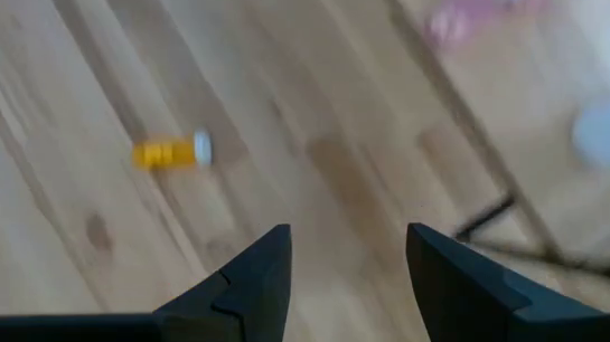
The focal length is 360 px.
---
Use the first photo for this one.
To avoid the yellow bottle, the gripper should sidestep right.
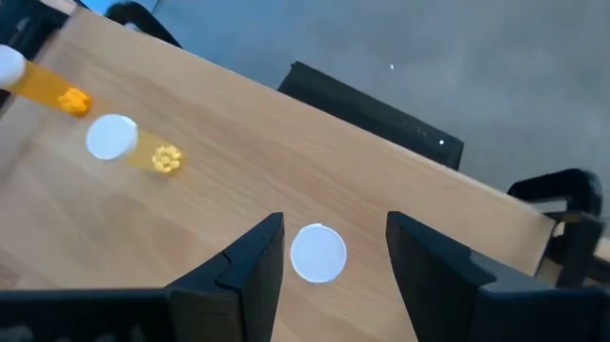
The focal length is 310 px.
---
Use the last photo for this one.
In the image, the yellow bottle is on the left.
